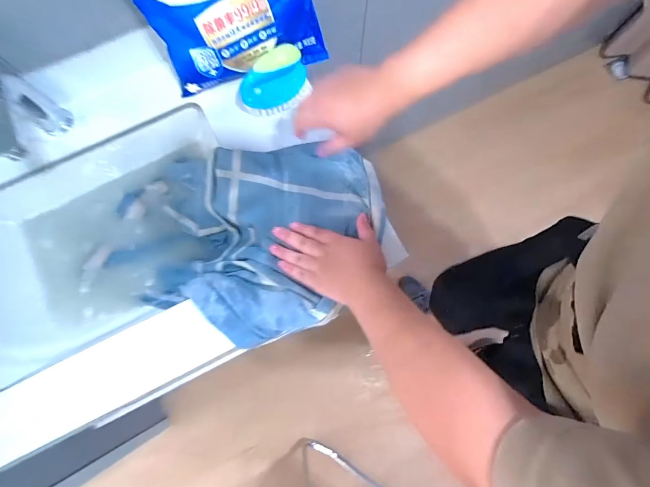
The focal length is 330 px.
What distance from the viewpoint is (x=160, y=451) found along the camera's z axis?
3.531ft

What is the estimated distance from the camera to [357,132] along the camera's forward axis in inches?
15.62

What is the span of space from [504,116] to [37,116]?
3.973 ft

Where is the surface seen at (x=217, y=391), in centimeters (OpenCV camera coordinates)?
(-38.2, 52.7, 117.0)

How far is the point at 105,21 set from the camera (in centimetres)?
46.0

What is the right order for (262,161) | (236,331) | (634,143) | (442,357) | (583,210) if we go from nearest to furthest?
(442,357), (236,331), (262,161), (634,143), (583,210)

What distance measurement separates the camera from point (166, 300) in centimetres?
53.9

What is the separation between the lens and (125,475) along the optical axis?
3.418ft

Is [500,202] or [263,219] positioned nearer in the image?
[263,219]

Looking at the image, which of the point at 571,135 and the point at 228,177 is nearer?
the point at 228,177

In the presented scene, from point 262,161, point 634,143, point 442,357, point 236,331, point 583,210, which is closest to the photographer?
point 442,357

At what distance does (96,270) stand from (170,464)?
862mm

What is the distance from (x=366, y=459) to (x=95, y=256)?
110.1cm

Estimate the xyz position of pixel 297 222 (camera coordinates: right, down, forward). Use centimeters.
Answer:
(-4.1, -3.1, 49.4)

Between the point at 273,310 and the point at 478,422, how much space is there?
29.0cm

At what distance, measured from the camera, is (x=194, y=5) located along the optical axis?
1.405 feet

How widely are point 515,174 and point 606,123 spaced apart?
0.277 metres

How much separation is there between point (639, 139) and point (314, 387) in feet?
4.387

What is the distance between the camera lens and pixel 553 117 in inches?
41.73

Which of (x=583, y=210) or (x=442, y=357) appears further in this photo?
(x=583, y=210)

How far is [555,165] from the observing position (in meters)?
1.134

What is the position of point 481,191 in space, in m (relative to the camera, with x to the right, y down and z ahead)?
(0.581, -0.192, 1.228)

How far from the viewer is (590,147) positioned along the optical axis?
1.074 metres
